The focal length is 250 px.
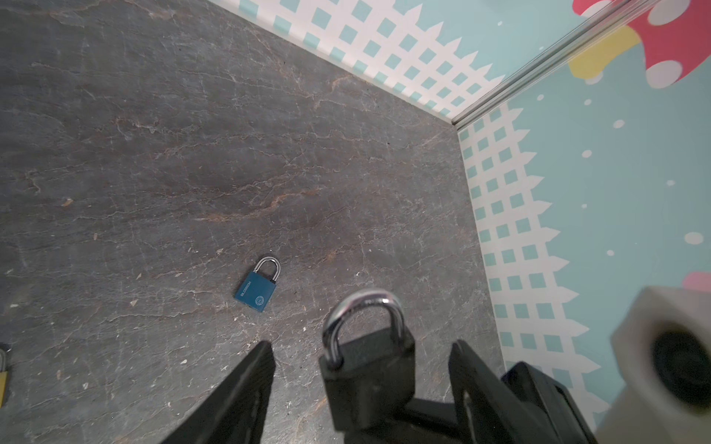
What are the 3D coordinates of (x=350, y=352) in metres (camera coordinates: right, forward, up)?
(-0.003, 0.079, -0.041)

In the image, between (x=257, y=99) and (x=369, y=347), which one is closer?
(x=369, y=347)

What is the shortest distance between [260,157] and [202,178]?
0.083 meters

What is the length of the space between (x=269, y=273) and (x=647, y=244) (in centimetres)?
62.7

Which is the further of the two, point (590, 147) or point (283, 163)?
point (590, 147)

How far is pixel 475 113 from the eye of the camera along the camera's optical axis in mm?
714

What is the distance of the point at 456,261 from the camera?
561mm

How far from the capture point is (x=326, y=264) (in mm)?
382

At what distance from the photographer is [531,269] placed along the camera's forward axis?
0.573 m

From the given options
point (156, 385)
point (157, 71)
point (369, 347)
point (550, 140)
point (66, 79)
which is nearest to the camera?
point (369, 347)

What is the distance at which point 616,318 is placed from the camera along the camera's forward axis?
449 millimetres

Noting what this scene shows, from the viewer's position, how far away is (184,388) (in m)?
0.254

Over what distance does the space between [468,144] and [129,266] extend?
793mm

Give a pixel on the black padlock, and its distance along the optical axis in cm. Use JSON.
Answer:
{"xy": [369, 369], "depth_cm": 7.6}

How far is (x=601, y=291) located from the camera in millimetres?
470

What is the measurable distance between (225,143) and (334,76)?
0.876 feet

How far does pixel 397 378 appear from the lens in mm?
84

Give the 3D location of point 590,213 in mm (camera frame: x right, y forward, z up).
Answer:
(461, 496, 2)
